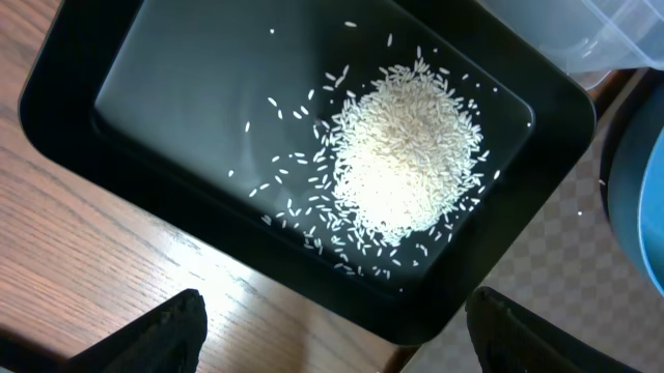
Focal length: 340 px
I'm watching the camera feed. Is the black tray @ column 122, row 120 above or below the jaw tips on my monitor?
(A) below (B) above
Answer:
B
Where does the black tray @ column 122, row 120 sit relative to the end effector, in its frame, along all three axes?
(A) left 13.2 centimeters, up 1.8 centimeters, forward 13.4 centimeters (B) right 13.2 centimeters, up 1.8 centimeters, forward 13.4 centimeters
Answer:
A
